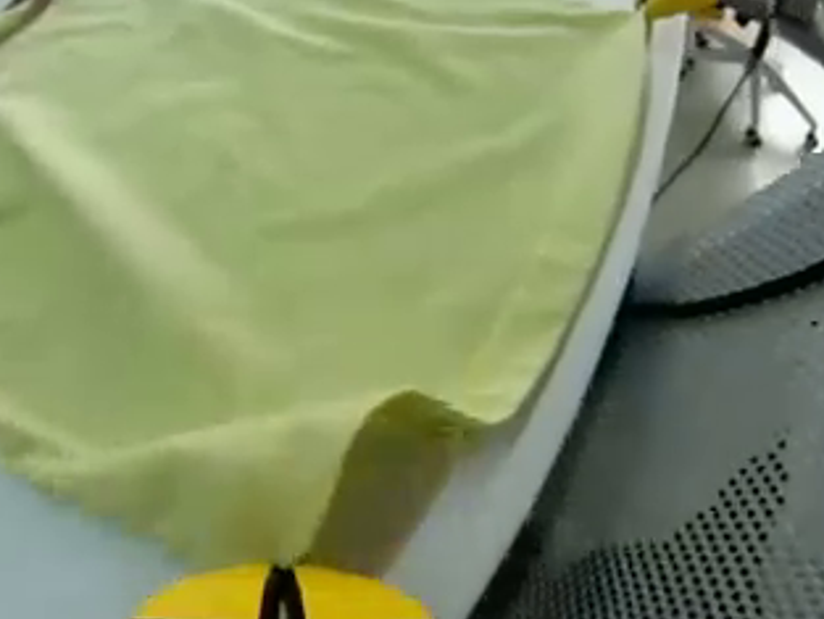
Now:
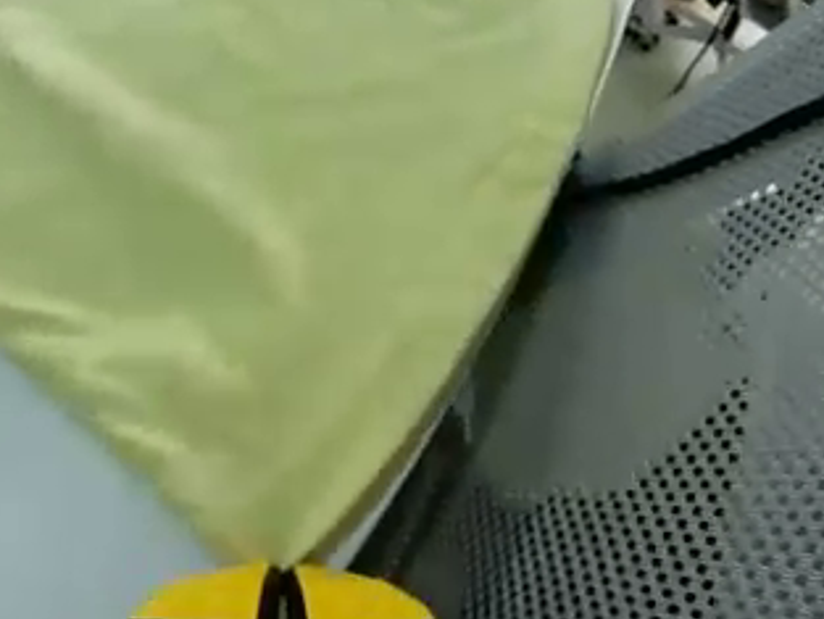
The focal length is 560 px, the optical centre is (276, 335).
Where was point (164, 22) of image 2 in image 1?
[181, 124]
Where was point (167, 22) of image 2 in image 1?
[183, 124]
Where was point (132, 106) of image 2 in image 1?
[148, 222]
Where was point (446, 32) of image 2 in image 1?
[466, 128]
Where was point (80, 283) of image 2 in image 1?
[97, 412]
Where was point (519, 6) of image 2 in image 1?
[543, 90]
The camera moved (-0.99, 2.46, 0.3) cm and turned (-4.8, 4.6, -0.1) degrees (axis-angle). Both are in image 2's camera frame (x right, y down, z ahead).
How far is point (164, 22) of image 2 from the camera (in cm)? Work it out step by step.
Same point in image 1: (181, 124)
Lens distortion: too large to triangulate
Depth by eye ≈ 20.4 cm
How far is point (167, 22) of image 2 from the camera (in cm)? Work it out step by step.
Same point in image 1: (183, 124)
Lens distortion: too large to triangulate
Depth by eye ≈ 20.4 cm
